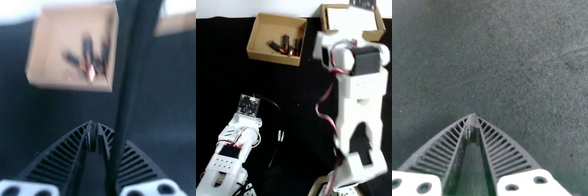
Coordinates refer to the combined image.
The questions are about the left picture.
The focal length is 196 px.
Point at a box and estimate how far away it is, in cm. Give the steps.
Position in the image: (69, 86)
Edges: (68, 89), (75, 4)
Span in pixels = sqrt((75 - 68)^2 + (89 - 4)^2) = 85 px
True span: about 17.2 cm
Distance = focal length * true span / span in pixels = 196 * 17.2 / 85 = 39.7 cm
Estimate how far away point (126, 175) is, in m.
0.085
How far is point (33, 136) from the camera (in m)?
0.380
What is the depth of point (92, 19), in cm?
42.2
